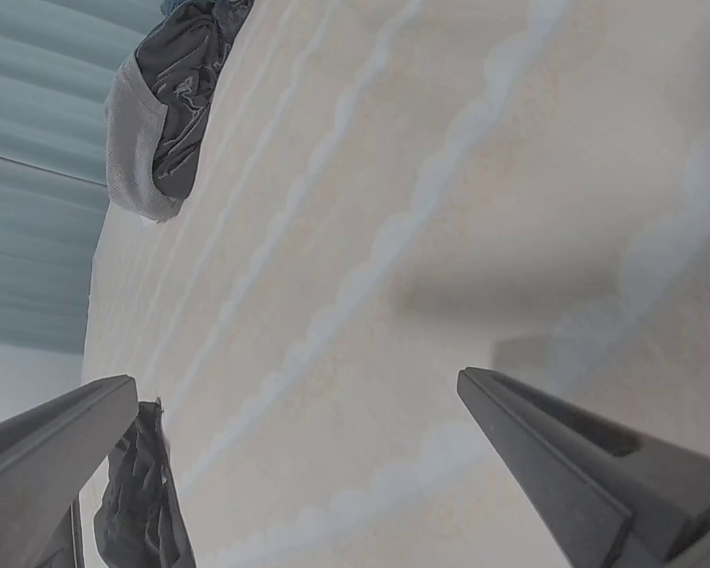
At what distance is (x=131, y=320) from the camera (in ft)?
1.674

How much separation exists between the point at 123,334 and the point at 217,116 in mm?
437

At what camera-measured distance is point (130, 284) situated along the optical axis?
55.3cm

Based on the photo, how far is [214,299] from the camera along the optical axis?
0.886 feet

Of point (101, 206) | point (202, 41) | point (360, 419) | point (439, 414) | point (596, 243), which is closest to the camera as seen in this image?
point (596, 243)

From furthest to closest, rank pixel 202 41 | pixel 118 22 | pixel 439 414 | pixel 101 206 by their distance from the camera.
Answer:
pixel 101 206, pixel 118 22, pixel 202 41, pixel 439 414

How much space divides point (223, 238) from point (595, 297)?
0.828ft

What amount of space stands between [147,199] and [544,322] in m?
0.393

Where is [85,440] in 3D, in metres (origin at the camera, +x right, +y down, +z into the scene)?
(-0.057, 0.038, 0.064)

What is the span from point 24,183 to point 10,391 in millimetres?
1593

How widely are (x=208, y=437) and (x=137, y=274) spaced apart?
0.390m

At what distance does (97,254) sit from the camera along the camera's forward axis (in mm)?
1262

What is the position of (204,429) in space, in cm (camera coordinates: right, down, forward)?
(-11.1, 11.8, 25.7)

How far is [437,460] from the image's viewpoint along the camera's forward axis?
0.393ft

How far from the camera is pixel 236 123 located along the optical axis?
0.942 ft

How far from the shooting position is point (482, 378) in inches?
3.85

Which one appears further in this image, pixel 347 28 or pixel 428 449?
pixel 347 28

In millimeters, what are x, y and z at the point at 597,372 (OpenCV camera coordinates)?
(65, 26, 89)

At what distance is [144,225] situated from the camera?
20.86 inches

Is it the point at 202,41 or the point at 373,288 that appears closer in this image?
the point at 373,288

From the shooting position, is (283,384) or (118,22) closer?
(283,384)

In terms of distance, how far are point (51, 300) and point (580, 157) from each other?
8.601 feet

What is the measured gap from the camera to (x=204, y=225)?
1.013 feet
